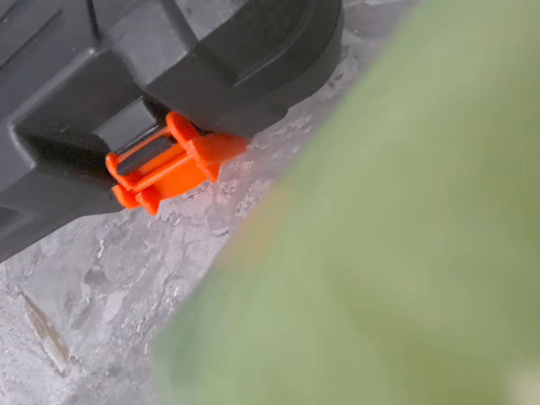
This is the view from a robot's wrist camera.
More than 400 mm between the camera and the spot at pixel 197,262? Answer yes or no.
no

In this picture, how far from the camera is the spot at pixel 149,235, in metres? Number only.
0.181

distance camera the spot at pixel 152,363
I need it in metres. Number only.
0.176

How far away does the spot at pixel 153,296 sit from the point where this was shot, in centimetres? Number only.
17.8

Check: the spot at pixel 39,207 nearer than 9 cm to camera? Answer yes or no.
no

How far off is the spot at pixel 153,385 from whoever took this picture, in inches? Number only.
6.9

